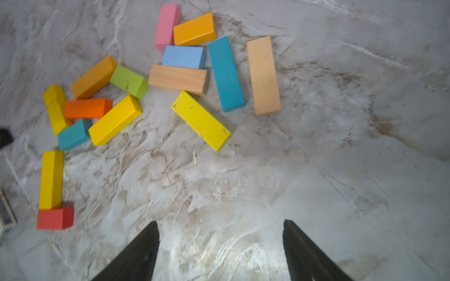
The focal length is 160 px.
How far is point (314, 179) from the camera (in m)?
0.17
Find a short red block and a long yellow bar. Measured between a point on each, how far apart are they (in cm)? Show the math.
Short red block: at (54, 218), depth ≈ 25.1 cm
Long yellow bar: at (51, 178), depth ≈ 26.5 cm
Offset in the image plane ≈ 5.9 cm
Depth offset = 26.5 - 25.1 = 1.4 cm
Total distance = √(offset in the image plane² + depth offset²) = √(5.9² + 1.4²) = 6.1 cm
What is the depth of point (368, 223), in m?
0.16
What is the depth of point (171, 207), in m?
0.22
